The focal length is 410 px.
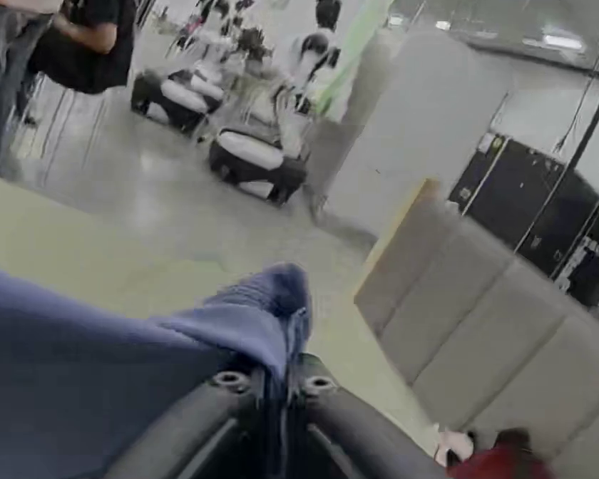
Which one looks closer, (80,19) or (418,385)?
(418,385)

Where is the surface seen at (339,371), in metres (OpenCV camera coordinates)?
(0.072, 0.237, 0.706)

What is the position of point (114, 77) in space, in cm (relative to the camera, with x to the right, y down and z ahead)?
(-79.5, -67.6, 151.6)

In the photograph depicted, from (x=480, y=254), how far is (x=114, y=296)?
649 millimetres

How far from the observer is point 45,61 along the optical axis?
4.478ft

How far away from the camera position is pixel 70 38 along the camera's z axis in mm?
1343

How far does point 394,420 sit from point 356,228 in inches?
96.00

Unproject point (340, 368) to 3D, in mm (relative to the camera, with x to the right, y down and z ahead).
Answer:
(74, 236, 715)

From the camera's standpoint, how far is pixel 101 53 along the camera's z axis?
4.696ft

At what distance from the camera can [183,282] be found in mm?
691

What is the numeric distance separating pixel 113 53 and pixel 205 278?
1.262m

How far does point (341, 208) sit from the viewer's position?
9.673 feet

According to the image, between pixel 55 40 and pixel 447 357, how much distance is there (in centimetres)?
174.5

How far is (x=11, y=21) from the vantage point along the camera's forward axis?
38.38 inches

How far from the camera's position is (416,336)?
79.5 centimetres

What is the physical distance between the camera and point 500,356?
2.155 ft

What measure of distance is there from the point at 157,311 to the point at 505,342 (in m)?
0.588

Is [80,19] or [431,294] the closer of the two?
[431,294]

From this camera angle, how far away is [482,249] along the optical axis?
0.738 m

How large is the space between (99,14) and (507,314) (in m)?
1.689
